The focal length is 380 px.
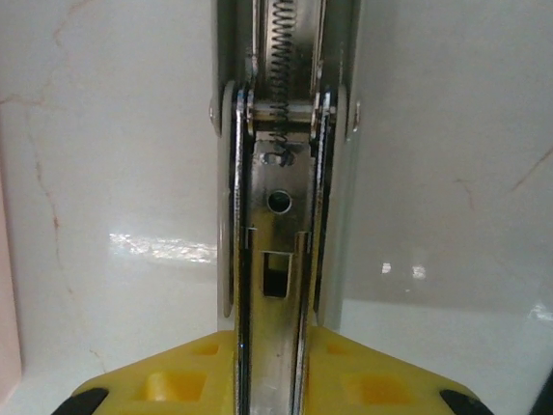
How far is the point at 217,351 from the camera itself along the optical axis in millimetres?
78

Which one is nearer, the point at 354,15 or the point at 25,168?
the point at 354,15

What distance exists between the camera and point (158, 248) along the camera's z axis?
0.349 ft

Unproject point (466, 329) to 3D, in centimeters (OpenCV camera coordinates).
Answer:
(5.2, 3.4, 10.5)

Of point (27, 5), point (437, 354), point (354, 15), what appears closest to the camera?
point (354, 15)

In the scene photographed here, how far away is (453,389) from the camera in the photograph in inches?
2.52

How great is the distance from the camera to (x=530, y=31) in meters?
0.077

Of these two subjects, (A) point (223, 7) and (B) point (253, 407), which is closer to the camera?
(A) point (223, 7)

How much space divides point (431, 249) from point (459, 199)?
0.015m

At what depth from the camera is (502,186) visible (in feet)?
0.293

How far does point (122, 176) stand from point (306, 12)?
6.3cm

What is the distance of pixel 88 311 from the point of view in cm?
11.8

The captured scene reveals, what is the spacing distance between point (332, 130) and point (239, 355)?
0.158 ft

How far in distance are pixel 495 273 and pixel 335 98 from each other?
6.7cm

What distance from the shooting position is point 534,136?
8.5 centimetres

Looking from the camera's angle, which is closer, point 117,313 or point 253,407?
point 253,407

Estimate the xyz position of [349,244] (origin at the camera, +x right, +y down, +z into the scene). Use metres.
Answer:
(0.019, 0.010, 0.099)

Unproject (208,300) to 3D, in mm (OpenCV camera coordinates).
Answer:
(-20, 27, 111)

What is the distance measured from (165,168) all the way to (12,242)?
0.187 feet

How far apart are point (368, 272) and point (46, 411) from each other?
132 mm

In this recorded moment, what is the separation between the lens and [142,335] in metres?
0.119

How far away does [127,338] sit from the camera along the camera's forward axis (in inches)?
4.74

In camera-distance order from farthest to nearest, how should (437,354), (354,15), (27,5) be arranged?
(437,354), (27,5), (354,15)
